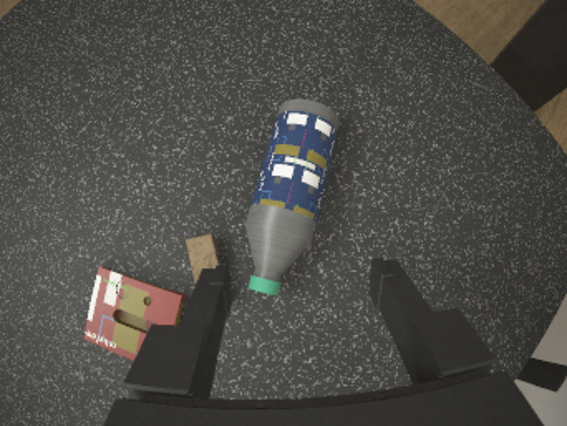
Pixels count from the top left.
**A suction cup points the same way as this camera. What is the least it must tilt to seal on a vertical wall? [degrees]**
approx. 78°

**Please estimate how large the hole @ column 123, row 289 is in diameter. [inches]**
approx. 0.8 inches

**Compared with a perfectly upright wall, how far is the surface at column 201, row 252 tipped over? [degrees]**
approx. 90°

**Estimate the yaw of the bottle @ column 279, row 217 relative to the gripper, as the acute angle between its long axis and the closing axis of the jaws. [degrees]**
approx. 73°

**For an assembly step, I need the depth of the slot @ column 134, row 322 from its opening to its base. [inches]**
approx. 0.5 inches

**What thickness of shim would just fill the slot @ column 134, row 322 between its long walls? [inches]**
approx. 0.6 inches

